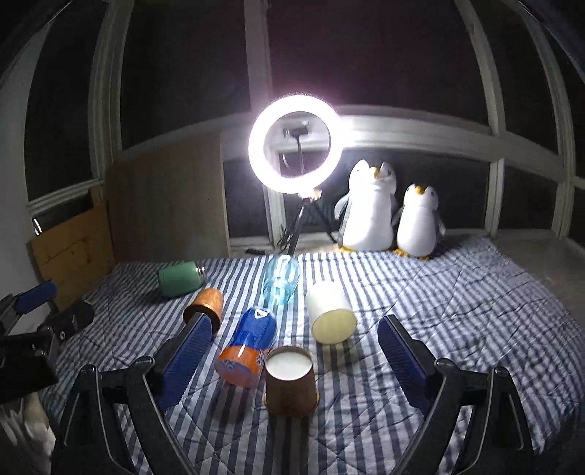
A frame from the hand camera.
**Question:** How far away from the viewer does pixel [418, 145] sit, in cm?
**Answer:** roughly 59.8 centimeters

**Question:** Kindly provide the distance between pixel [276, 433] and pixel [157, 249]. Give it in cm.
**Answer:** roughly 73.5 centimeters

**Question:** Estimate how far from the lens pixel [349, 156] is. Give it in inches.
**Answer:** roughly 26.7 inches

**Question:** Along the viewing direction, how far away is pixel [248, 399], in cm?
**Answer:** roughly 26.7 centimeters

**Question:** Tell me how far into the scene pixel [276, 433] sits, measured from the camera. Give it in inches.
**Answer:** roughly 8.5 inches

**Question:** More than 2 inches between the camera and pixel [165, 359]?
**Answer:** yes

